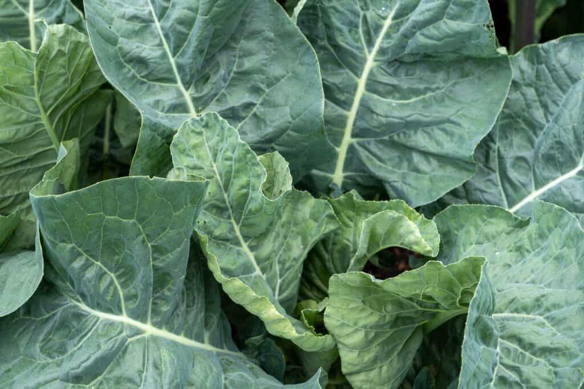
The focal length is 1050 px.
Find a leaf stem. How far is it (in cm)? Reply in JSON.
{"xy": [442, 319], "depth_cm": 90.6}
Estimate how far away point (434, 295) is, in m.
0.84
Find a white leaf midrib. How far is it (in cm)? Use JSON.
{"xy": [357, 102], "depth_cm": 96.6}
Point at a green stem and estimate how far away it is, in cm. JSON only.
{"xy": [106, 143], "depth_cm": 104.2}
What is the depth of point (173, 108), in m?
0.89
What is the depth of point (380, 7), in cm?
93.3
